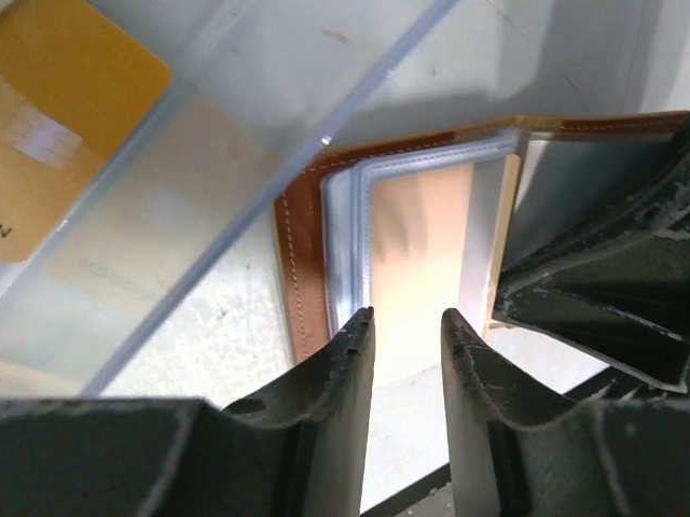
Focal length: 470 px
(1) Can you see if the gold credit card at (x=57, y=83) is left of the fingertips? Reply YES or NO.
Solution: YES
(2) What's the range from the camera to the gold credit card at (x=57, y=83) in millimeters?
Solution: 85 millimeters
